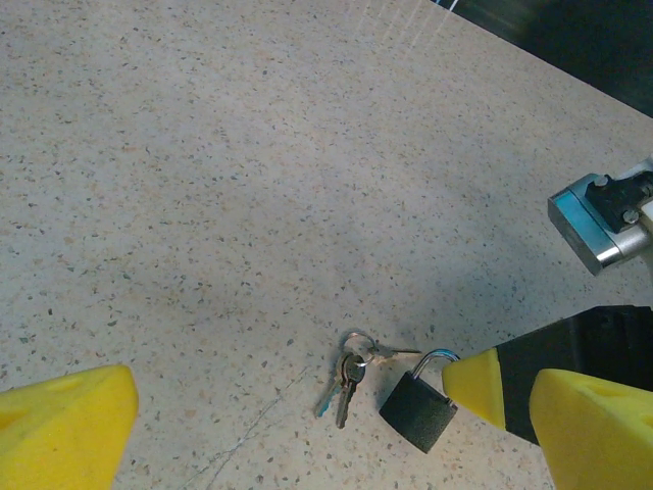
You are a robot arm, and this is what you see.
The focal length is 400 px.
Determine whether the gripper lies to the right or left of the padlock in image coordinates.
left

gripper close to the key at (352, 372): should it move right or left to back off?
left

Moving the gripper 5.7 cm ahead, are its fingertips left short of the key? Return a boolean.
true

